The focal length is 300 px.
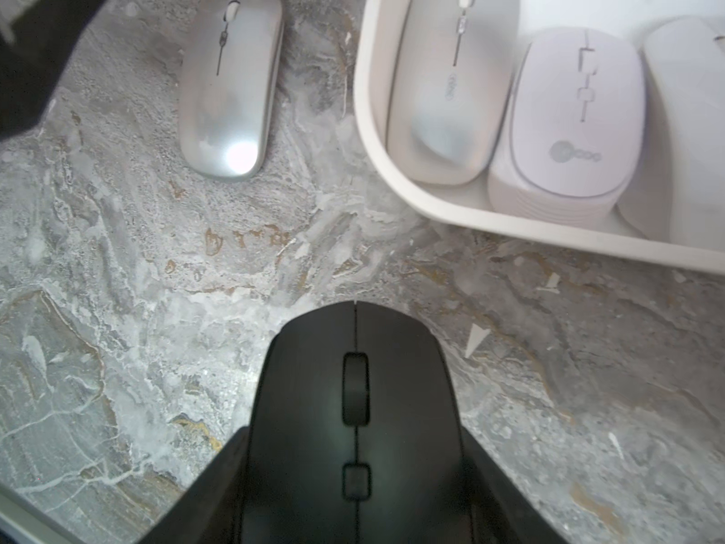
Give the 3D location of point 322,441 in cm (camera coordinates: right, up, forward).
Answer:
(-1.0, -3.7, 7.2)

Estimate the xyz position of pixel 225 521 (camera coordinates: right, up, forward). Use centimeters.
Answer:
(-3.1, -5.3, 6.9)

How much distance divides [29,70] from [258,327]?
0.466 feet

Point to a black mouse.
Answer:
[356, 357]

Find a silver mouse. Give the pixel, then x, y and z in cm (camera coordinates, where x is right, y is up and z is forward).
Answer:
[450, 93], at (4.4, 8.4, 15.4)

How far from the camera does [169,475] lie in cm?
19.4

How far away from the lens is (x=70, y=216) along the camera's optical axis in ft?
0.686

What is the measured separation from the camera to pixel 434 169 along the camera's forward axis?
16.1cm

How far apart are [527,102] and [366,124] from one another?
0.268 ft

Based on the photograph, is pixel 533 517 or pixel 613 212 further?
pixel 613 212

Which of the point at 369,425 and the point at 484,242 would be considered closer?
the point at 369,425

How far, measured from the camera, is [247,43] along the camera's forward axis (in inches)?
6.68

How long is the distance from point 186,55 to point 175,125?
4.1cm

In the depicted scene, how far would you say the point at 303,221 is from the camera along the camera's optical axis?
188 mm

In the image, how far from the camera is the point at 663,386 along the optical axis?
0.531 ft

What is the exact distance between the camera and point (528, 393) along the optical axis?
6.68 inches

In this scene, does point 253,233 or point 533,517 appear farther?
point 253,233

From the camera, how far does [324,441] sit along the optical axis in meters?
0.072

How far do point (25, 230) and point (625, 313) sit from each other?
0.391m
